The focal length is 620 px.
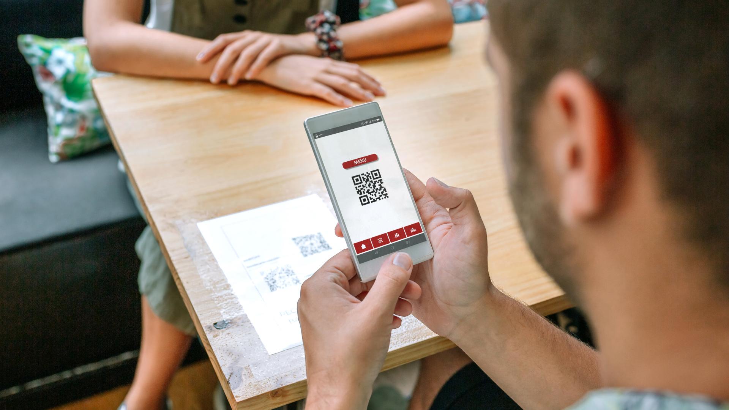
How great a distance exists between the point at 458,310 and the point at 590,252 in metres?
0.33

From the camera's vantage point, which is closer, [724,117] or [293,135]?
[724,117]

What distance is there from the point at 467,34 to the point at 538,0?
1.24 metres

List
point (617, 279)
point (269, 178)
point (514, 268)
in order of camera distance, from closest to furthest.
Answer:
point (617, 279) → point (514, 268) → point (269, 178)

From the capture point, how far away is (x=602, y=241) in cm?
42

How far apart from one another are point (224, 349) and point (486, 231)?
0.36m

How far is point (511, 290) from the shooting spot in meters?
0.82

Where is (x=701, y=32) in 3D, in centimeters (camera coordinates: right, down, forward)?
(19, -10, 34)

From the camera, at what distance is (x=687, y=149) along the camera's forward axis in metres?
0.36

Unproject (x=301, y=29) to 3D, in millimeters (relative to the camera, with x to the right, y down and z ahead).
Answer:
(-162, -449, 1584)

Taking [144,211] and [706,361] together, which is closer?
[706,361]

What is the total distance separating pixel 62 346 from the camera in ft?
4.81

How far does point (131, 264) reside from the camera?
1490 mm

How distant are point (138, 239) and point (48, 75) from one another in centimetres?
50

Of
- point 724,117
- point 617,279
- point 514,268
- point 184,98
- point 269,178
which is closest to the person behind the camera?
point 724,117

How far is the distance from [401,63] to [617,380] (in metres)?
1.09

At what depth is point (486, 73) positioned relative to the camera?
4.48ft

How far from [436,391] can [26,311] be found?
1009 millimetres

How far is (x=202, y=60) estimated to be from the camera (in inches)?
50.2

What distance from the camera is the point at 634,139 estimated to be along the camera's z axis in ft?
1.22

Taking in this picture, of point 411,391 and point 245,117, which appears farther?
point 245,117

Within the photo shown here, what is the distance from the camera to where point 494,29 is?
484 millimetres

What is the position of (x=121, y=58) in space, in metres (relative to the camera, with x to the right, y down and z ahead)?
(-0.51, -0.31, 1.30)
